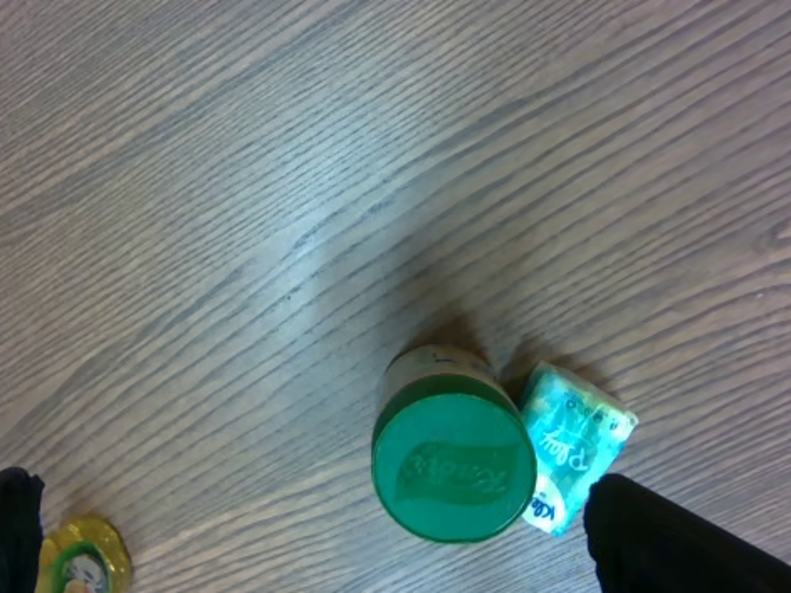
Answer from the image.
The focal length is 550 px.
In the plane normal to the approach direction, the tool must move to align with the small yellow bottle by 5.6 inches left and 7.7 inches down.
Relative to the jaws, the side-to-side position of the green-lidded jar at 454,451 is 1.9 inches right.
The left/right displacement of the small teal packet relative to the tool tip is 4.8 inches right.
For the fingertips to be even with the small yellow bottle, the arm must advance 5.8 inches.
